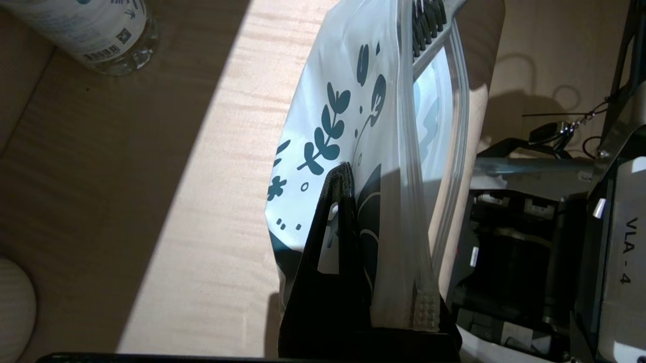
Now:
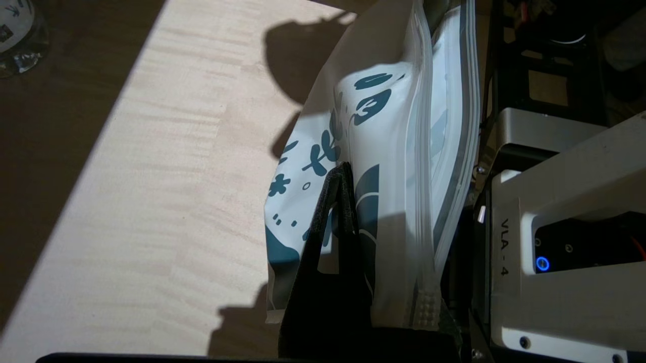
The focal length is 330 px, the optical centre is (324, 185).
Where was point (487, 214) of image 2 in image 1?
[607, 209]
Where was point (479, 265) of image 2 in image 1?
[588, 265]
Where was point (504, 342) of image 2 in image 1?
[616, 357]
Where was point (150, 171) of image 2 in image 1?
[245, 161]
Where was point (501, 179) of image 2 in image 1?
[633, 169]
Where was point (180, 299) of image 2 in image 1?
[273, 284]
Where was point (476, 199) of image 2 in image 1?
[593, 188]
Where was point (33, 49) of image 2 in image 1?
[146, 45]
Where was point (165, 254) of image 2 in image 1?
[259, 242]
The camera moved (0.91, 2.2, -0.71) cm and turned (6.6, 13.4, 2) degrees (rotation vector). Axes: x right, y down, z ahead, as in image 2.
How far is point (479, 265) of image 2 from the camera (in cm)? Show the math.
Same point in image 1: (588, 265)
Lens distortion: small
With the camera's turn undone = (588, 265) rotated by (-6.6, -13.4, -2) degrees = (488, 285)
Disparity in y = 285 − 265 = 20 px
Pixels from centre = 285 − 185 = 100 px
Depth = (focal length × move down − pixels from centre × move ahead) ÷ disparity = (330 × 2.2 − 100 × (-0.71)) ÷ 20 = (726 − (-71)) ÷ 20 = 797 ÷ 20 = 39.9 cm
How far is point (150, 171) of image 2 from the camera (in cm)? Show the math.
Same point in image 1: (245, 161)
Lens distortion: small
With the camera's turn undone = (245, 161) rotated by (-6.6, -13.4, -2) degrees = (157, 203)
Disparity in y = 203 − 171 = 32 px
Pixels from centre = 203 − 185 = 18 px
Depth = (focal length × move down − pixels from centre × move ahead) ÷ disparity = (330 × 2.2 − 18 × (-0.71)) ÷ 32 = (726 − (-12.78)) ÷ 32 = 738.78 ÷ 32 = 23.1 cm
